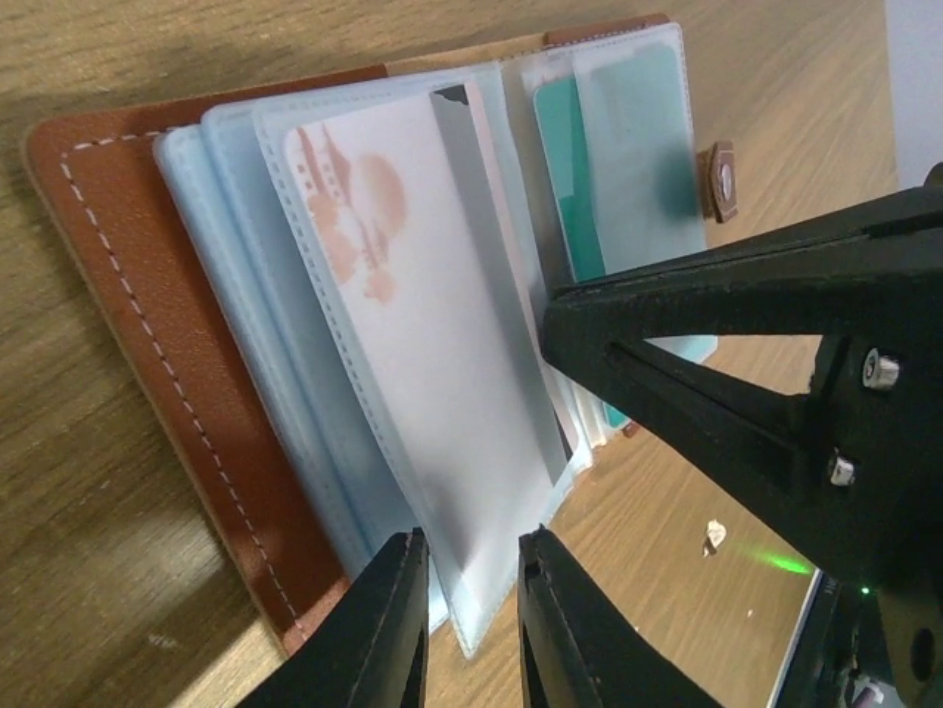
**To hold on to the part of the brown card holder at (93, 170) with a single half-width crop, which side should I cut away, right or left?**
right

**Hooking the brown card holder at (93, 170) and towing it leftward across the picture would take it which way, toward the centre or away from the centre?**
away from the centre

